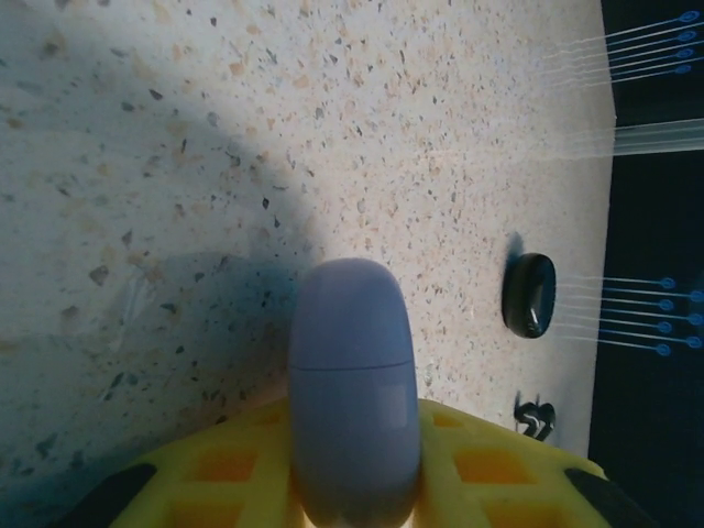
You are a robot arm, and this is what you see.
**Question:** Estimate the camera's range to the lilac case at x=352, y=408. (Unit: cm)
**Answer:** The camera sees the lilac case at x=352, y=408 at a depth of 5.8 centimeters.

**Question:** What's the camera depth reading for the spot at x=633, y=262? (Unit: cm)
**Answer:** The camera's distance to the spot at x=633, y=262 comes out to 74.0 centimeters.

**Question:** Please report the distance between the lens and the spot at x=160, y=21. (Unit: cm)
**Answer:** From where the picture was taken, the spot at x=160, y=21 is about 7.0 centimeters away.

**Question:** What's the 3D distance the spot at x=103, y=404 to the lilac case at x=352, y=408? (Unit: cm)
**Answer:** The distance from the spot at x=103, y=404 to the lilac case at x=352, y=408 is 4.0 centimeters.

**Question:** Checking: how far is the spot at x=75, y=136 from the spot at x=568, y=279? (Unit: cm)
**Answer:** distance from the spot at x=75, y=136 to the spot at x=568, y=279 is roughly 43.9 centimeters

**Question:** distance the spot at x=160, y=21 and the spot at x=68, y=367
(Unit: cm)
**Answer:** The actual distance between the spot at x=160, y=21 and the spot at x=68, y=367 is close to 5.7 centimeters.

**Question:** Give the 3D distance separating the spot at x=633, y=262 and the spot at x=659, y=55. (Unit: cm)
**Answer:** Taking depth into account, the spot at x=633, y=262 and the spot at x=659, y=55 are 33.4 centimeters apart.

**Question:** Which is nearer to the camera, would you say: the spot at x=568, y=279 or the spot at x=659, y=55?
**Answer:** Of the spot at x=659, y=55 and the spot at x=568, y=279, the one nearer the lens is the spot at x=568, y=279.

